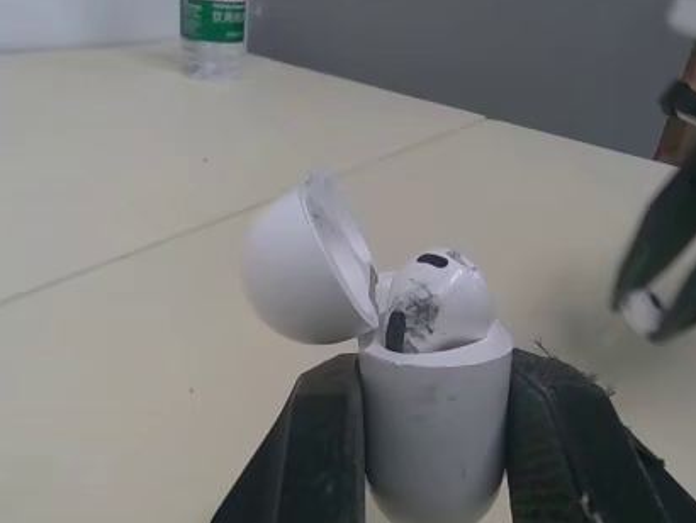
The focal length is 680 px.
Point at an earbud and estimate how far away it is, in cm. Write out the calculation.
Location: (440, 309)
Endpoints: (387, 301), (491, 301)
Span in pixels = 491 - 387 = 104 px
Actual span: about 1.2 cm
Depth = focal length * actual span / span in pixels = 680 * 1.2 / 104 = 7.8 cm
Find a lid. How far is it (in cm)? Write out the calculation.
Location: (308, 272)
Endpoints: (274, 203), (343, 341)
Span in pixels = sqrt((343 - 274)^2 + (341 - 203)^2) = 154 px
Actual span: about 2.0 cm
Depth = focal length * actual span / span in pixels = 680 * 2.0 / 154 = 8.8 cm
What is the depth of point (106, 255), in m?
0.319
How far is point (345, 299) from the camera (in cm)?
8.1
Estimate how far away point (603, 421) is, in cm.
7.3
